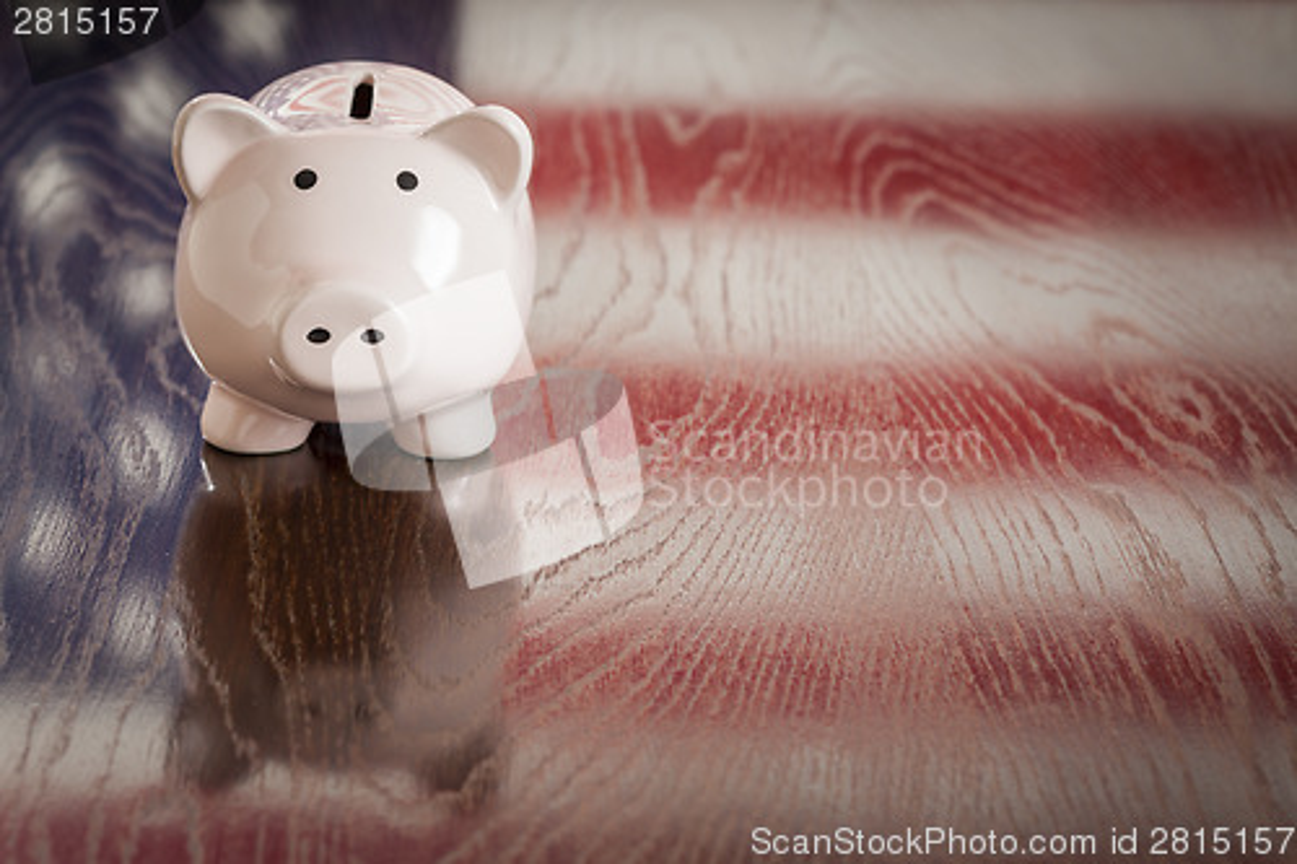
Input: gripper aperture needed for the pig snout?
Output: About 1.4 inches.
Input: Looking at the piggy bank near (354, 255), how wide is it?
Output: 3.9 inches, roughly.
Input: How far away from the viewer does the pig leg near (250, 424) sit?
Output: Looks like 27.3 inches.
